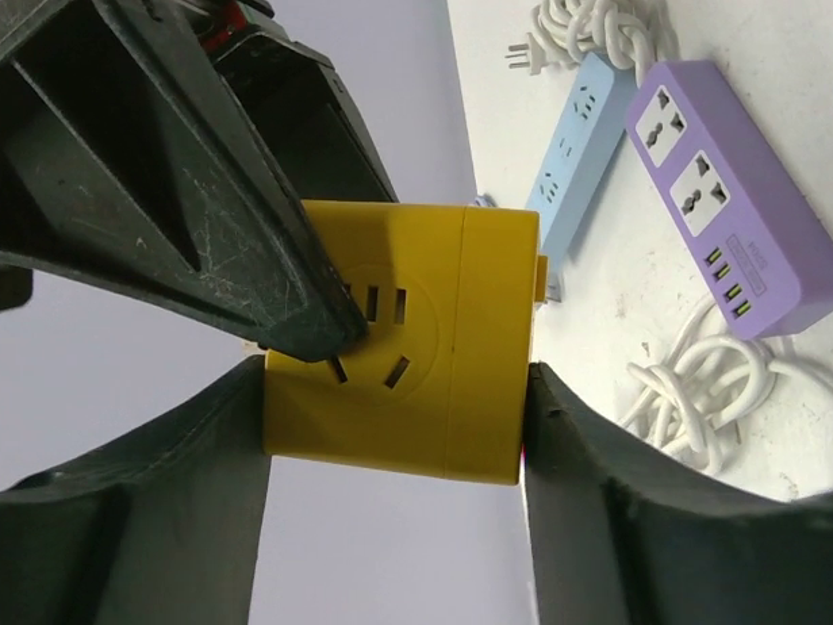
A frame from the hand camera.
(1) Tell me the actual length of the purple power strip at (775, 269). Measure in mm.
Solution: 161 mm
